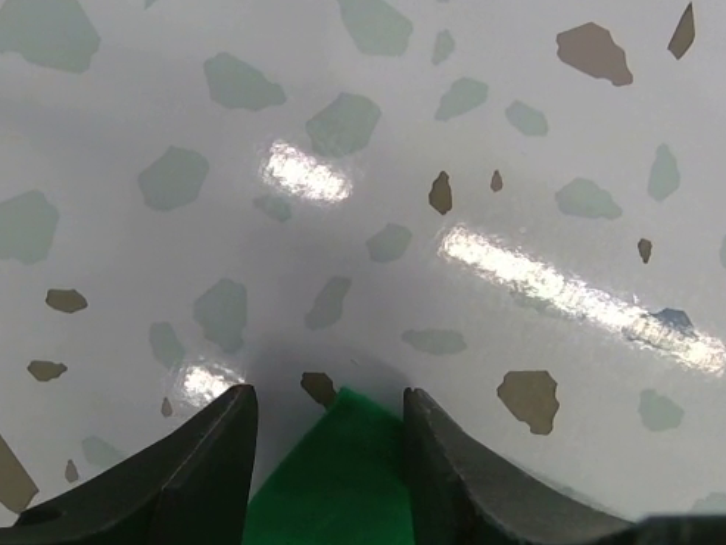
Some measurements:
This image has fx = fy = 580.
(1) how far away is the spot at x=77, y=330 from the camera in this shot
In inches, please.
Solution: 6.0in
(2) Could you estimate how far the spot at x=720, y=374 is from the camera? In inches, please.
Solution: 5.9in
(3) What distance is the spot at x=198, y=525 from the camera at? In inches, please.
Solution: 3.4in
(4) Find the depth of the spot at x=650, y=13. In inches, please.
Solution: 5.6in
